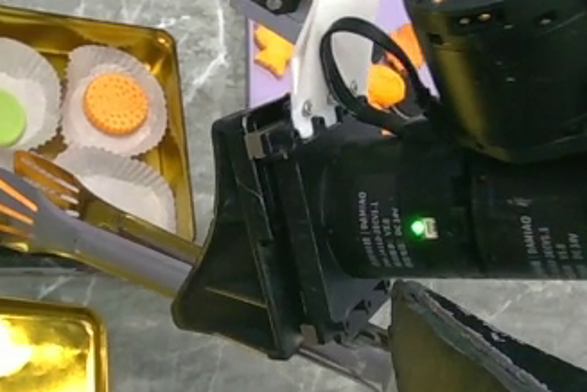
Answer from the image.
Input: Is it left or right that the orange cookie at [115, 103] needs to move in order to be horizontally centred in the image?
Output: right
Input: If the gripper fingers can only open to 3.2cm, is the orange cookie narrow enough to fit between them?
Output: nope
